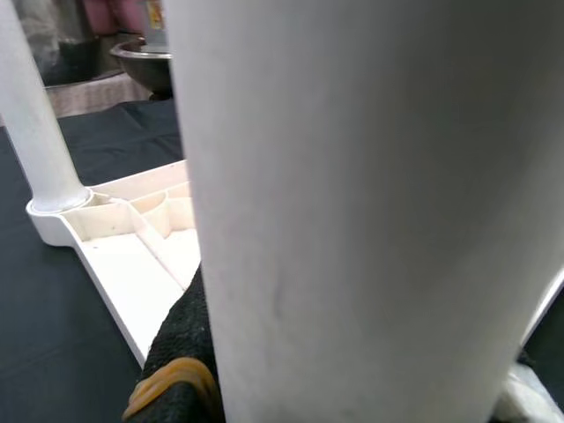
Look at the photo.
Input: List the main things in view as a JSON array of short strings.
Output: ["large grey surface", "white plastic piece with ribs", "pale pole", "dark cloth", "metal bowl", "tan band"]
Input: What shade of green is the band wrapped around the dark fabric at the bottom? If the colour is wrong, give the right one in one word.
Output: Tan
Input: What is the distance between the camera and point (334, 406), in centimeters?
Output: 6.1
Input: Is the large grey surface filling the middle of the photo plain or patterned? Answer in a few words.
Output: Plain, with no pattern
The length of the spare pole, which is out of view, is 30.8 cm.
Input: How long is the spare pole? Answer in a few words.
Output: 30.8 cm
